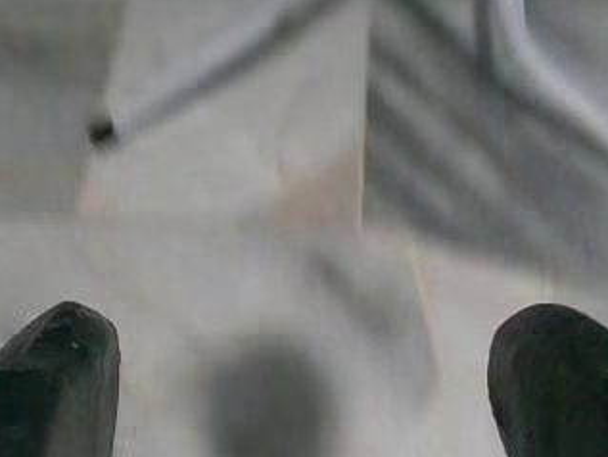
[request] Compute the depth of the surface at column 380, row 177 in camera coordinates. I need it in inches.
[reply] About 32.9 in.
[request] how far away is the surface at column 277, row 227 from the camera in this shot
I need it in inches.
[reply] About 31.7 in.
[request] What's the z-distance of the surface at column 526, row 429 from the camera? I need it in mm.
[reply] About 91 mm.
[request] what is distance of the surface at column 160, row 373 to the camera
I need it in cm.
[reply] About 72.8 cm.
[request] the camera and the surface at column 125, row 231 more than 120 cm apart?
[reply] No.
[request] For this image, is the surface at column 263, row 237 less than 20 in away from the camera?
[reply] No.
